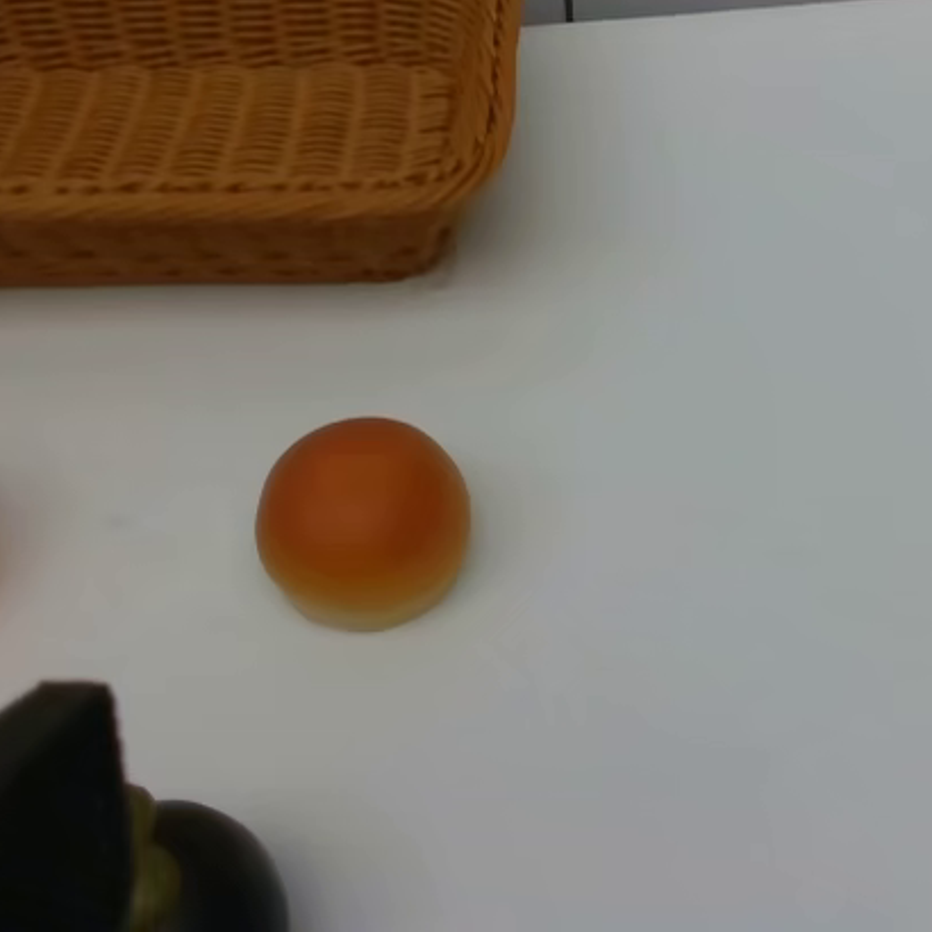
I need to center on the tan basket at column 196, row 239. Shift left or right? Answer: Confirmed: left.
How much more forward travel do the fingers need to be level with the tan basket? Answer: 40.5 centimeters ahead.
